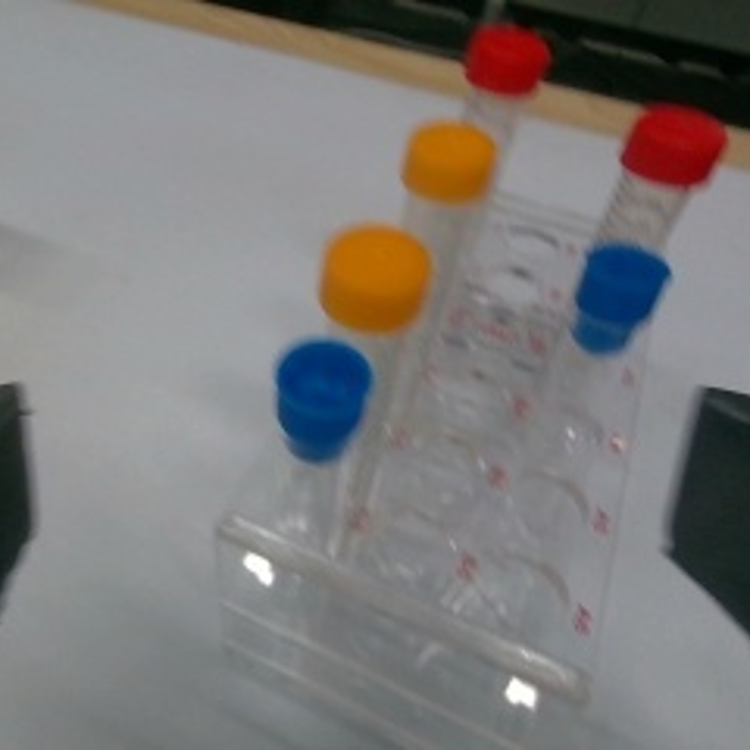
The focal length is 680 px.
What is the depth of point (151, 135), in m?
0.384
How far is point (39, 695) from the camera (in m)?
0.187
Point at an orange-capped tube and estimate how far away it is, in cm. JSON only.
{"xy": [376, 282], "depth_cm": 12.3}
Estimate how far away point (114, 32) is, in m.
0.472
